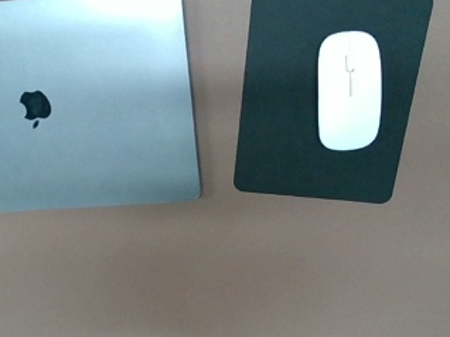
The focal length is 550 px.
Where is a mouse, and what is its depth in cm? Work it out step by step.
Position in the image: (350, 74)
Edges: (349, 31), (349, 150)
Span in the image = 150 - 31 = 119 px
Actual span ≈ 11.1 cm
Distance from the camera = focal length · actual span / span in the image = 550 · 11.1 / 119 = 51.3 cm
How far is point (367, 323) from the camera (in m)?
0.620
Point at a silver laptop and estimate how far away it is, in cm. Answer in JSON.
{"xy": [41, 102], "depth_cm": 53.8}
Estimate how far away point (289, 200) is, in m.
0.571
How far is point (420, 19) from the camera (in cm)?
49.7
